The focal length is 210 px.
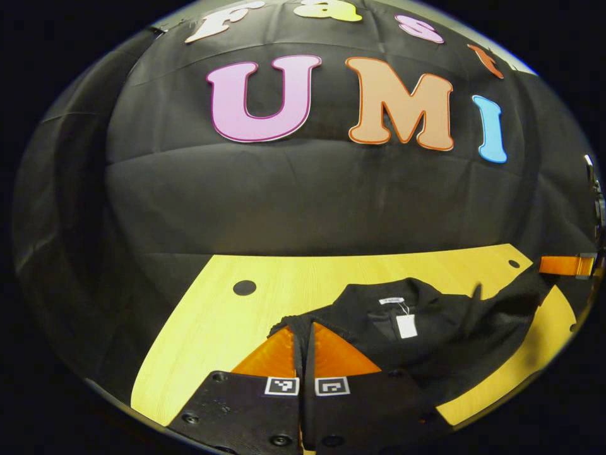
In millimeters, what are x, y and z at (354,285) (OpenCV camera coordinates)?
(106, 137, 386)

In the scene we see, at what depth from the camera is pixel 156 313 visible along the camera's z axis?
23.76 inches

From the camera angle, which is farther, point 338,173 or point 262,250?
point 262,250

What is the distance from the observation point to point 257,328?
1.034ft

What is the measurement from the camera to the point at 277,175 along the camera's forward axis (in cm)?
47.2

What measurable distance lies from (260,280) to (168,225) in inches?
14.08

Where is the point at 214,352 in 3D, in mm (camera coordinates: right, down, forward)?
(-151, 240, 251)

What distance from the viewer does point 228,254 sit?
0.570 meters

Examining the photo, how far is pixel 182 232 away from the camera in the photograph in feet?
1.749

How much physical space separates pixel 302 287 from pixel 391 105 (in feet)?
1.825

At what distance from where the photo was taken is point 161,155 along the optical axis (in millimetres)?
434

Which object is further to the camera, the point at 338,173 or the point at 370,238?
the point at 370,238

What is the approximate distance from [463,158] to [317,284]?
1.957 feet

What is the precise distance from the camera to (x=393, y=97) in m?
0.371

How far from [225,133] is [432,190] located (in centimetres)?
59.2

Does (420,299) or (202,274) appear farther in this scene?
(202,274)

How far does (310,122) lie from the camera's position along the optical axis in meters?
0.417
